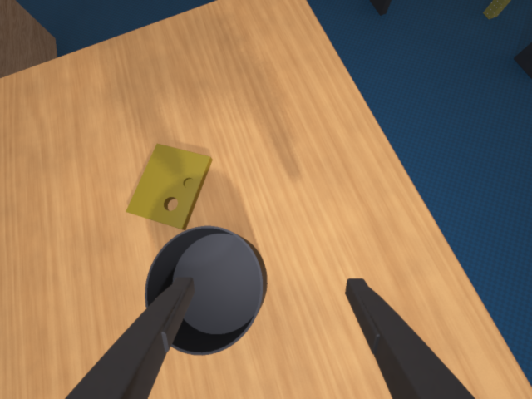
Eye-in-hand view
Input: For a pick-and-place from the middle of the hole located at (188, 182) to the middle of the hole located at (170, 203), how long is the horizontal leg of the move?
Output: about 2.7 cm
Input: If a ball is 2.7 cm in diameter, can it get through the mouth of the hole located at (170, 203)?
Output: no
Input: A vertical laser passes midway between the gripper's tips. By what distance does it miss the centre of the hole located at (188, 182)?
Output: about 12.5 cm
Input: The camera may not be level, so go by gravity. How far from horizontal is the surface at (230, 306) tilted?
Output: about 0 degrees
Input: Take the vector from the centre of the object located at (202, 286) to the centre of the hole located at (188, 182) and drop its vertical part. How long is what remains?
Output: about 10.0 cm
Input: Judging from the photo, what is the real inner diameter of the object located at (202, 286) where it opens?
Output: about 8.6 cm
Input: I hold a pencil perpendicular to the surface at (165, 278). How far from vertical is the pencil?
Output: about 90 degrees
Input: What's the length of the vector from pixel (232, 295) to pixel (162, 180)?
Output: about 13.2 cm
